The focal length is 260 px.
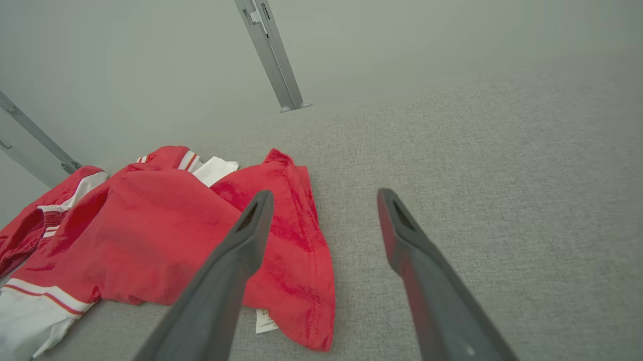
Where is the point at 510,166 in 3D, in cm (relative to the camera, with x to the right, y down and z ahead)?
(16.7, -1.2, 23.1)

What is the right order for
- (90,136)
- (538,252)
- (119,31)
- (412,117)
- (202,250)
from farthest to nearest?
(90,136)
(119,31)
(412,117)
(202,250)
(538,252)

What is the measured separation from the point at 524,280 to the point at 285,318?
0.519ft

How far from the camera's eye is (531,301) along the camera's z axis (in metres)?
0.161

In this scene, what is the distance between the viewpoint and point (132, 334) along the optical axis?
0.732ft

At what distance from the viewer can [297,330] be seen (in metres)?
0.169

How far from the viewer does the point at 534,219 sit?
0.193 meters

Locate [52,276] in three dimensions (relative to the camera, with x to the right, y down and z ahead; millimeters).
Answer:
(-318, 114, 286)

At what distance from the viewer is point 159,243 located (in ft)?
0.742

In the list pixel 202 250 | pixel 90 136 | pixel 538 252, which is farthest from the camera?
pixel 90 136

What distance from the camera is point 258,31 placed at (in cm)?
64.1

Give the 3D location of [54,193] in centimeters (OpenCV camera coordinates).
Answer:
(-49.3, 2.5, 44.8)

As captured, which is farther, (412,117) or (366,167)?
(412,117)

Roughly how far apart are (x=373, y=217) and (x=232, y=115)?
715mm

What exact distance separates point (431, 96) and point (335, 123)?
0.136m

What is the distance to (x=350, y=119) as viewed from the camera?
0.369 metres

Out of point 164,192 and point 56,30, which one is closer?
point 164,192

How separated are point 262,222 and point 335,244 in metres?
0.142

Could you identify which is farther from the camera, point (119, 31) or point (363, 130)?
point (119, 31)

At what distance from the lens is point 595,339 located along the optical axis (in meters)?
0.140

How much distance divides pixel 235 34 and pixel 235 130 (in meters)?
0.350

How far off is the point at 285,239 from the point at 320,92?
0.595 m

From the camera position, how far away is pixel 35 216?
36.8 centimetres
